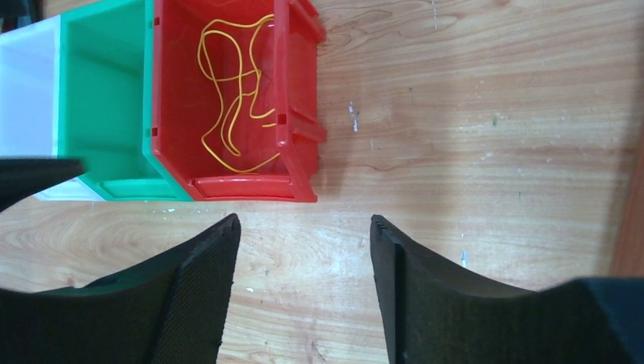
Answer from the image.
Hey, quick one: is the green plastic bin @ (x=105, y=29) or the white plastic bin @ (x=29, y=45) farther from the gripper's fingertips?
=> the white plastic bin
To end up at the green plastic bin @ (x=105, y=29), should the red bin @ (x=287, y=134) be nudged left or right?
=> left
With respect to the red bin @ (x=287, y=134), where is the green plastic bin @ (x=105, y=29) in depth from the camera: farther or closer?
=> farther
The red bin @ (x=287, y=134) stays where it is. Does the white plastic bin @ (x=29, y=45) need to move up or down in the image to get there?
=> down
